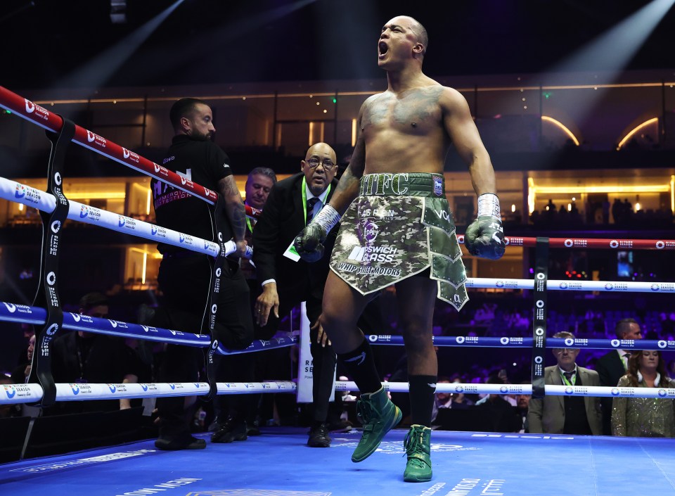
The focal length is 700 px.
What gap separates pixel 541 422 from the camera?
417 centimetres

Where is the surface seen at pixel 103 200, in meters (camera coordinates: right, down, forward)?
(-6.23, -1.27, 18.59)

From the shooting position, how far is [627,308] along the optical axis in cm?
1341

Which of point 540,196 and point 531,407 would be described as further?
point 540,196

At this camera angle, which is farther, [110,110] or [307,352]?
[110,110]

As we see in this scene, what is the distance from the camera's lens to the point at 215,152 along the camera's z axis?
278 centimetres

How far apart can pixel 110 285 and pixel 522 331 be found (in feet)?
33.0

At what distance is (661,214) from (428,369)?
13531 mm

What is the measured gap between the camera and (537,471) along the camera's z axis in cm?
200

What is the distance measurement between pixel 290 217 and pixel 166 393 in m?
1.16

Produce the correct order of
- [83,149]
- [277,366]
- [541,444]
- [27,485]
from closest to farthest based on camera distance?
[27,485] < [541,444] < [277,366] < [83,149]

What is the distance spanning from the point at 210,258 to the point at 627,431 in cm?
237

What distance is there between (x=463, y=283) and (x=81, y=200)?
17.9m

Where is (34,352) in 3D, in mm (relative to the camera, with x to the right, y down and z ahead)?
(-722, 249, 1661)

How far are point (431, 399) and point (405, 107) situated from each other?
0.88 m

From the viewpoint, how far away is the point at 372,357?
2.18 meters

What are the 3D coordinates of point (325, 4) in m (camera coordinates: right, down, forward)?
(-0.18, -3.83, 10.99)

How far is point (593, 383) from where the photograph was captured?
14.2 ft

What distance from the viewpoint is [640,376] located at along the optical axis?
3854 mm

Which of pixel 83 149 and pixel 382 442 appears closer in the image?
pixel 382 442

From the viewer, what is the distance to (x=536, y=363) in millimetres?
3100

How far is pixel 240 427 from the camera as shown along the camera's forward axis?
2.81 metres

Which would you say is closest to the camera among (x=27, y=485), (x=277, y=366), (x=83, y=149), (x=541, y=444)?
(x=27, y=485)
